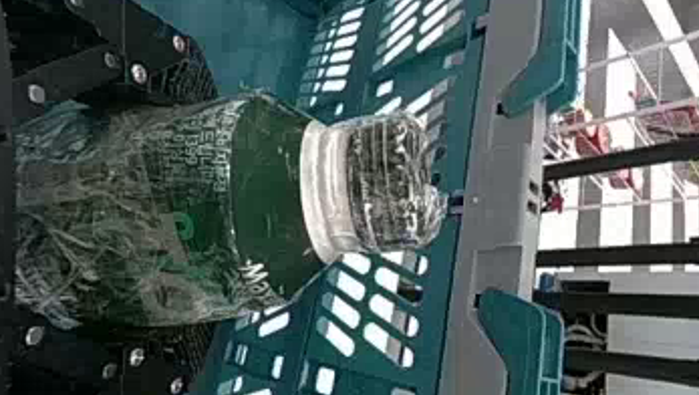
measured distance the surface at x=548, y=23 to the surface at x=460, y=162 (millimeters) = 70
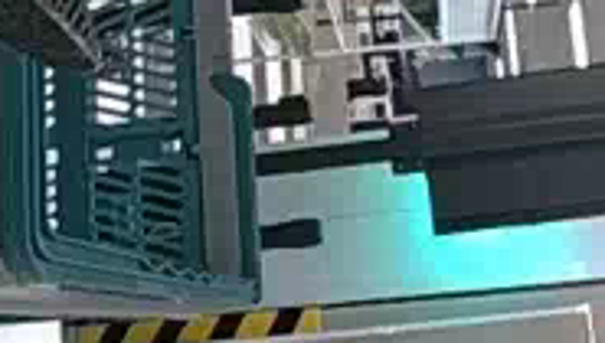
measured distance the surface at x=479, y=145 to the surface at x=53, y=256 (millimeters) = 1272
